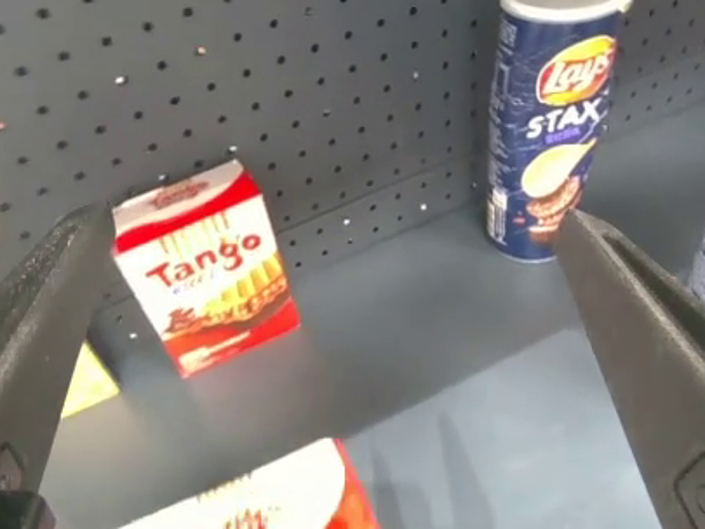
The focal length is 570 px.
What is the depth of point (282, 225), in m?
0.47
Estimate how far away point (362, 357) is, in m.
0.43
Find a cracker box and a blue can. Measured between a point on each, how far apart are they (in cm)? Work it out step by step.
Cracker box: pixel (197, 258), depth ≈ 37.9 cm
Blue can: pixel (564, 0), depth ≈ 33.7 cm
Difference across the image ≈ 27.2 cm
Depth difference = 37.9 - 33.7 = 4.2 cm
Distance = √(difference across the image² + depth difference²) = √(27.2² + 4.2²) = 27.5 cm
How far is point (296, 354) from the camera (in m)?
0.44
